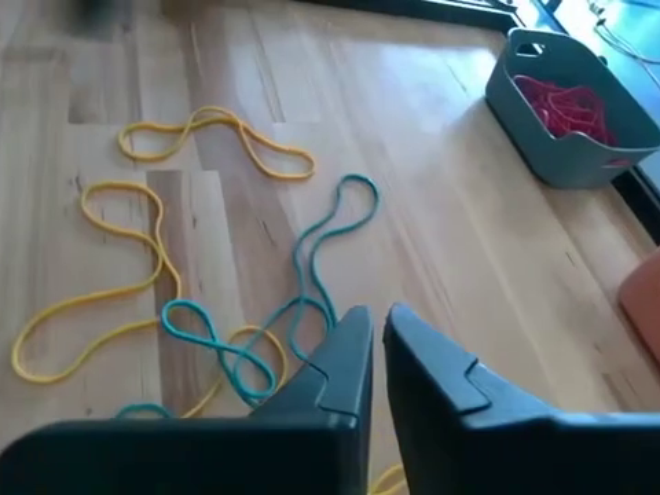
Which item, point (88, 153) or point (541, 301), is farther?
point (541, 301)

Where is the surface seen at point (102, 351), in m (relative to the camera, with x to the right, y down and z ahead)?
(-0.108, 0.049, 0.213)

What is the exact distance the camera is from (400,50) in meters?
0.441

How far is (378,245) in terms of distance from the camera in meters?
0.295

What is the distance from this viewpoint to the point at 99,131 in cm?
28.5

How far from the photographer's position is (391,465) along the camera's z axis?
0.719ft

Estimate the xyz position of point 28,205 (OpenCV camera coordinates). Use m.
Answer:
(-0.163, -0.023, 0.244)

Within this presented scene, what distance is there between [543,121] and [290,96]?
0.217 metres

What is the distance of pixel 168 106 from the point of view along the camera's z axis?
31.3 centimetres

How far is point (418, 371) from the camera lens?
0.074 metres

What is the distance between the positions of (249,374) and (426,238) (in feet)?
0.507

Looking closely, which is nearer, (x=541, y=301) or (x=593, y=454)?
(x=593, y=454)

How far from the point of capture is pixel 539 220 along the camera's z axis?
35.4cm

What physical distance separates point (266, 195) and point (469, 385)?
0.793 feet

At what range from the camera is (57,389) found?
0.653 feet

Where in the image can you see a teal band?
(304, 297)

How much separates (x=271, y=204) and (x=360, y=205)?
0.063 meters

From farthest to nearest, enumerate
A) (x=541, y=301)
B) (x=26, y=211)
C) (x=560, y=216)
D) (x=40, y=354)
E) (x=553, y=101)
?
(x=553, y=101), (x=560, y=216), (x=541, y=301), (x=26, y=211), (x=40, y=354)
